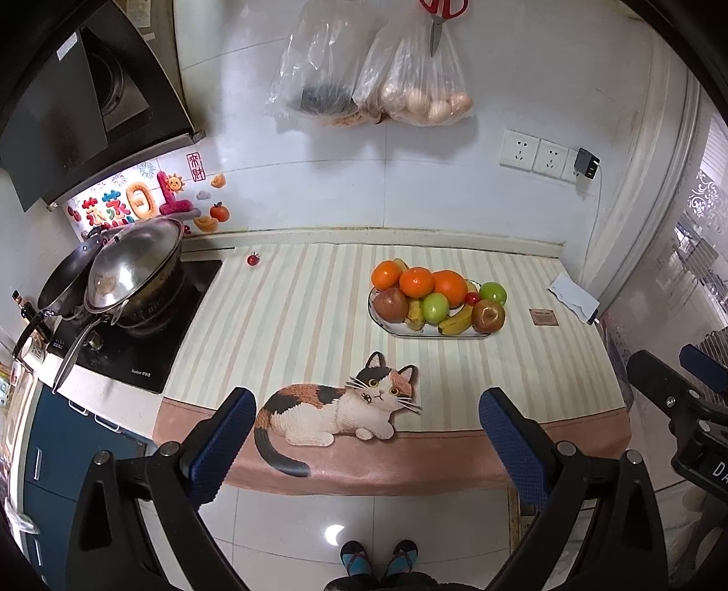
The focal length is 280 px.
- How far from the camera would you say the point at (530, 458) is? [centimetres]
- About 6.8 cm from the camera.
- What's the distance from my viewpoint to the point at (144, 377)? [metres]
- About 0.452 m.
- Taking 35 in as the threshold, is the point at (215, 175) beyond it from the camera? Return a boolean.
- False
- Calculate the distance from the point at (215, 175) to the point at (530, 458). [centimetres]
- That's roughly 76.0 cm.
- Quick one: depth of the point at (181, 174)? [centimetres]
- Looks like 55.4 cm.
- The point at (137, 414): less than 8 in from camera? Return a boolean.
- False
